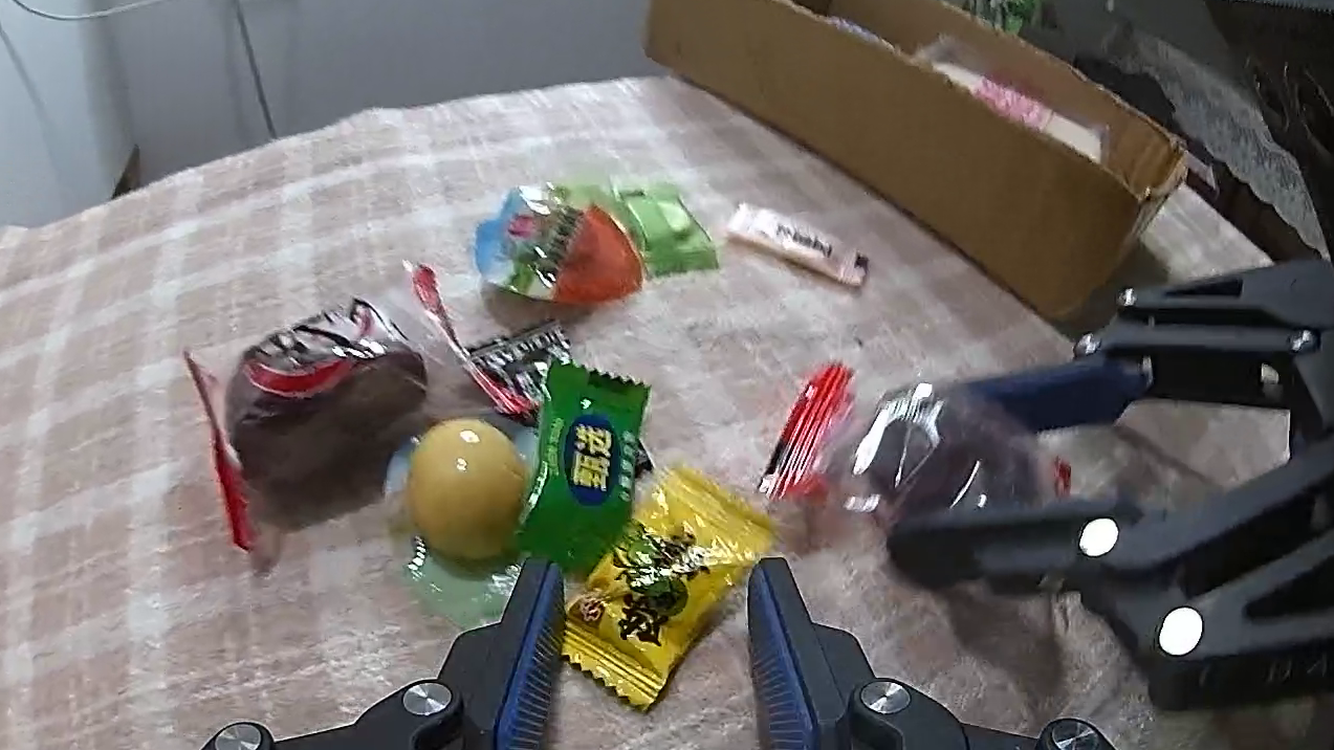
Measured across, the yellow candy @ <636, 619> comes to 2.3 centimeters.
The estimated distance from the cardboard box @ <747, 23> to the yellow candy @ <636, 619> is 23.7 centimeters.
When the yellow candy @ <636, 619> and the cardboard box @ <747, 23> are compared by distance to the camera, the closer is the yellow candy.
